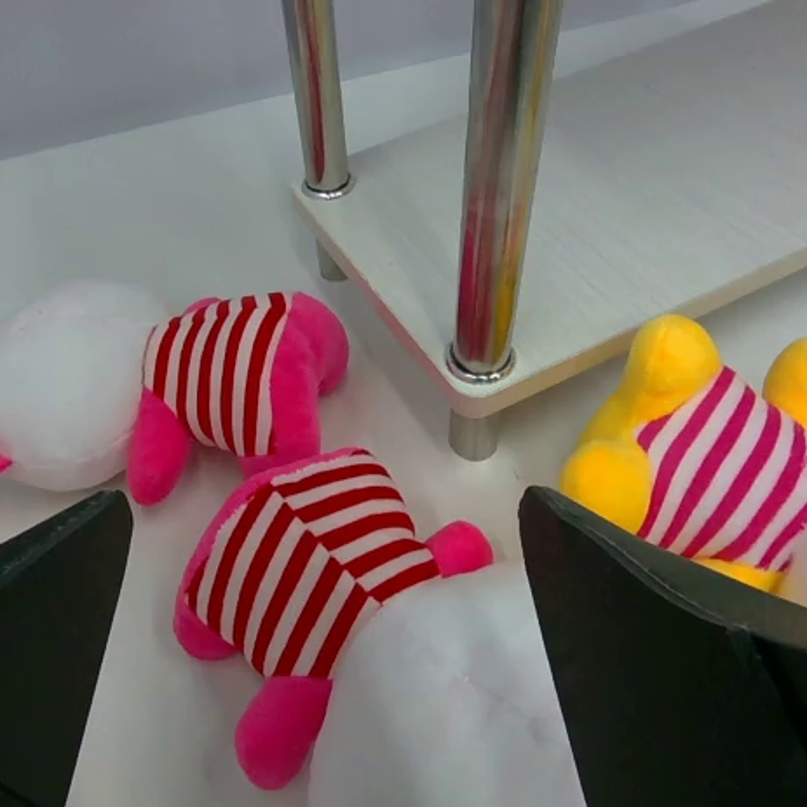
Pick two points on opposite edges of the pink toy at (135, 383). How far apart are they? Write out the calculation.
Physical span ~ 10.0 cm
Edge pixels: (130, 486), (141, 291)
Span in the image = sqrt((141 - 130)**2 + (486 - 291)**2) = 195 px
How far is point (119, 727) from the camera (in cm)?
28.5
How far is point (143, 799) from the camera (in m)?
0.267
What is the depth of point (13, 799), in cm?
9.6
